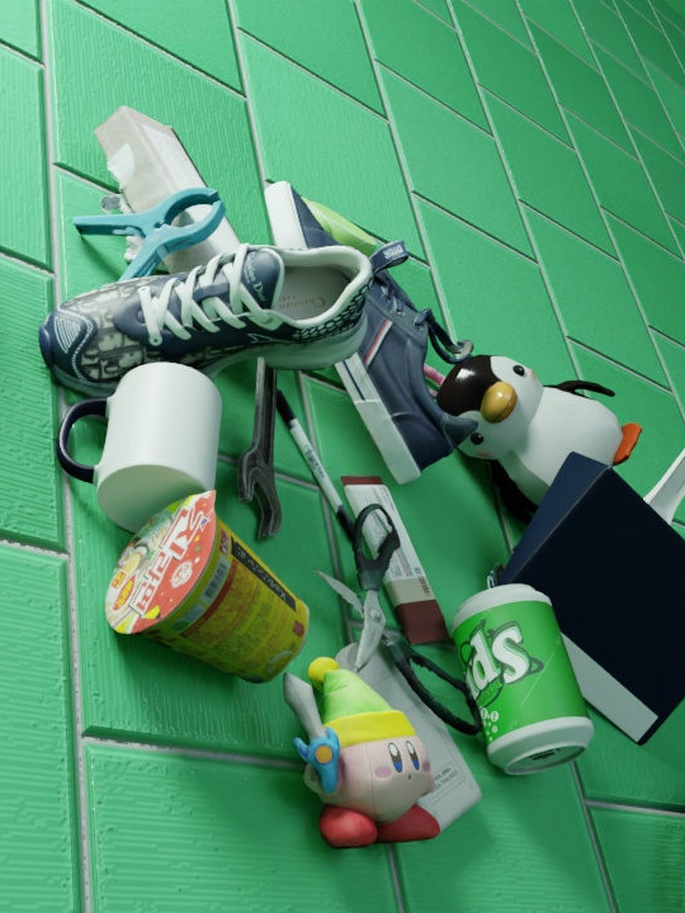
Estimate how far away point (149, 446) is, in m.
0.778
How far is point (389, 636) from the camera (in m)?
0.918
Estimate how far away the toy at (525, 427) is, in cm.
116.9
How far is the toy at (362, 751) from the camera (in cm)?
80.6
